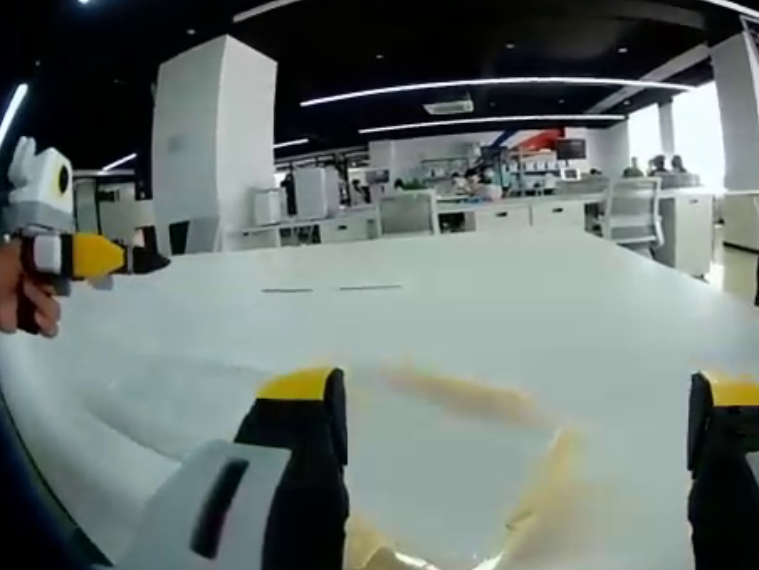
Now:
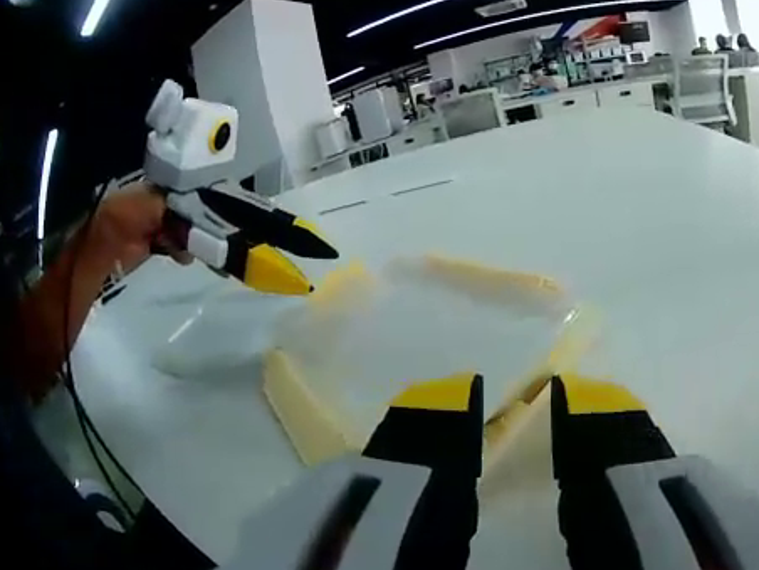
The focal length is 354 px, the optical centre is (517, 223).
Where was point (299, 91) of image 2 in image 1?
[247, 149]
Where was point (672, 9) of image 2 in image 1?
[611, 128]
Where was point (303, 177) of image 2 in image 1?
[234, 241]
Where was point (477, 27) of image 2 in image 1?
[422, 123]
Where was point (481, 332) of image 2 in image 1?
[471, 443]
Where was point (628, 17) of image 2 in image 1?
[567, 133]
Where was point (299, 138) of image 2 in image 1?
[237, 199]
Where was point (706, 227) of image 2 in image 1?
[656, 354]
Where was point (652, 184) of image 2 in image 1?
[602, 312]
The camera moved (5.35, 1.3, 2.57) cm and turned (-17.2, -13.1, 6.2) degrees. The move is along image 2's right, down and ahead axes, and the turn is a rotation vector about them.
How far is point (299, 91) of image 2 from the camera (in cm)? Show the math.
Same point in image 1: (247, 149)
Lens distortion: too large to triangulate
Estimated depth ≈ 286.3 cm
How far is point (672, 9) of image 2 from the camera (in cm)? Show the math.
Same point in image 1: (611, 128)
Lens distortion: too large to triangulate
Estimated depth ≈ 565.2 cm
